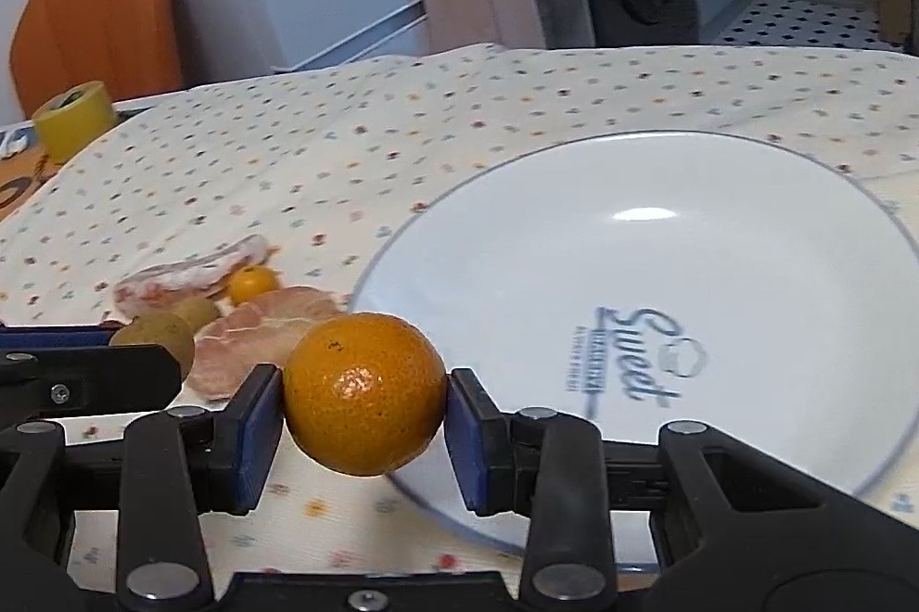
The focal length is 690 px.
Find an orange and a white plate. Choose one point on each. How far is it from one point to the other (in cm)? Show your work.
Orange: at (365, 384), depth ≈ 12.6 cm
White plate: at (644, 279), depth ≈ 25.8 cm
Gap across the image ≈ 11.0 cm
Depth gap = 25.8 - 12.6 = 13.2 cm
Total distance = sqrt(gap across the image^2 + depth gap^2) = sqrt(11.0^2 + 13.2^2) = 17.2 cm
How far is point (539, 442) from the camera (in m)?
0.096
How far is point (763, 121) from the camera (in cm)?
33.4
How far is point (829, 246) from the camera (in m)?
0.215
